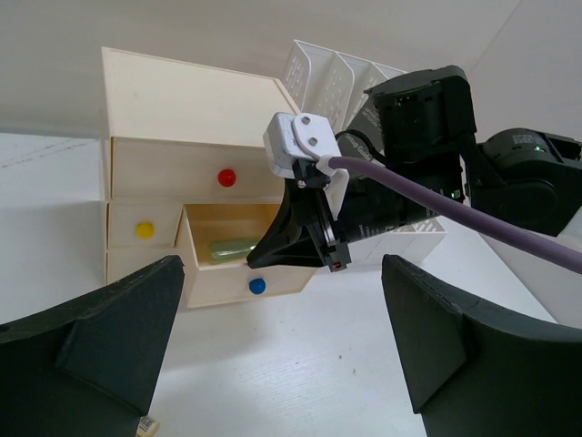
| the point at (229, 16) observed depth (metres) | 0.601 |
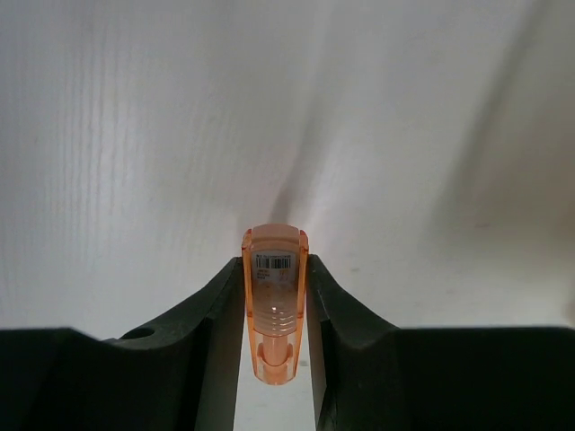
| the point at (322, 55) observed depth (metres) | 0.144 |
